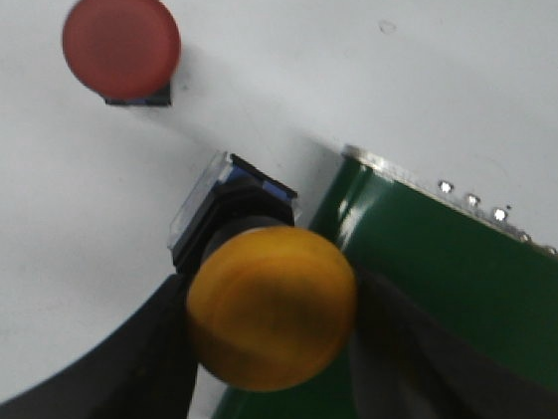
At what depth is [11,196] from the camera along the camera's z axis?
0.234 meters

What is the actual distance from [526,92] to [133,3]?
0.218 metres

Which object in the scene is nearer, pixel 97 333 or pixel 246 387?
pixel 246 387

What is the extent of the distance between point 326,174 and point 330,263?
0.504 feet

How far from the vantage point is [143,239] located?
24.8 cm

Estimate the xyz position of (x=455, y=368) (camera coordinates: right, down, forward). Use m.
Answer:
(0.028, 0.025, 0.078)

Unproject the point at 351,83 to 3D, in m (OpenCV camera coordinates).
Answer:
(0.038, -0.066, 0.255)

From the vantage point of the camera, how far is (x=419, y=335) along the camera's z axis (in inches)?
3.52

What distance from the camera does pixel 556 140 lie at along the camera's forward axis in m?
0.282

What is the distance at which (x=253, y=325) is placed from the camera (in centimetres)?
10.5

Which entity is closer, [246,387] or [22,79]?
[246,387]

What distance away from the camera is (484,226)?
0.203 metres

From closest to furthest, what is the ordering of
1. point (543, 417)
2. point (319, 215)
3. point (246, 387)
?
point (543, 417)
point (246, 387)
point (319, 215)

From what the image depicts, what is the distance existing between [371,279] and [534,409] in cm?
5.2

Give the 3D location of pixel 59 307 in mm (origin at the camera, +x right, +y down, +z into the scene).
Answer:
(-110, 49, 246)

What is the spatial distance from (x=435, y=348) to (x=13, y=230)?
217 millimetres

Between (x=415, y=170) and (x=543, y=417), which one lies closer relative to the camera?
(x=543, y=417)

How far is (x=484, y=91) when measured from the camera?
0.269m

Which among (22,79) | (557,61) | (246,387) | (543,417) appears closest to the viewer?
(543,417)

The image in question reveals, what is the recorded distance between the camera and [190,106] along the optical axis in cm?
24.2

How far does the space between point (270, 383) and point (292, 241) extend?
0.032 m

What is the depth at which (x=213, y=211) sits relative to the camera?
14.1 centimetres
